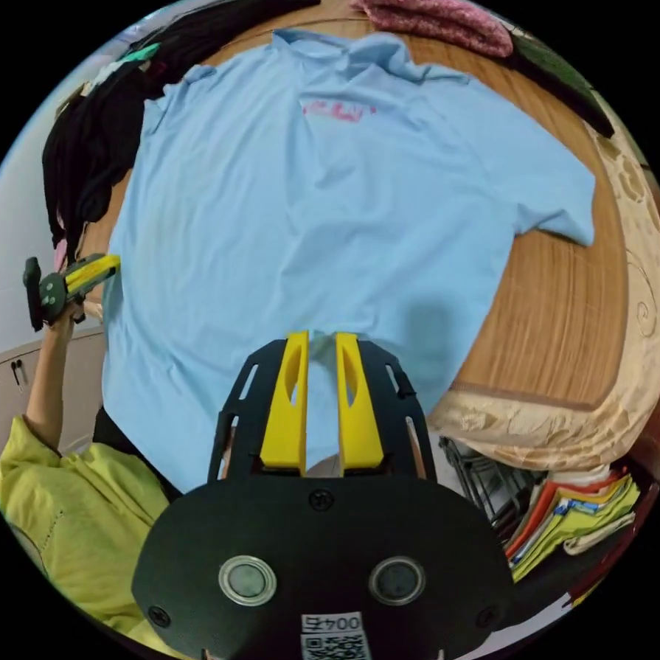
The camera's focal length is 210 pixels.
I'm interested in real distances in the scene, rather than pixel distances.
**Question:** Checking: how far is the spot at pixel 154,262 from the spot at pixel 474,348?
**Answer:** 408 millimetres

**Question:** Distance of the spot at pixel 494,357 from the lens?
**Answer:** 157 millimetres

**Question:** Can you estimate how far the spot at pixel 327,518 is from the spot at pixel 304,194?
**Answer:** 221 millimetres

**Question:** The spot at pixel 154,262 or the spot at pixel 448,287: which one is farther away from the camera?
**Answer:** the spot at pixel 154,262

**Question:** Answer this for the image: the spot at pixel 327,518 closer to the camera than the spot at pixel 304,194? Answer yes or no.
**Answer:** yes

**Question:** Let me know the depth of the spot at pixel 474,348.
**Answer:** 160 millimetres

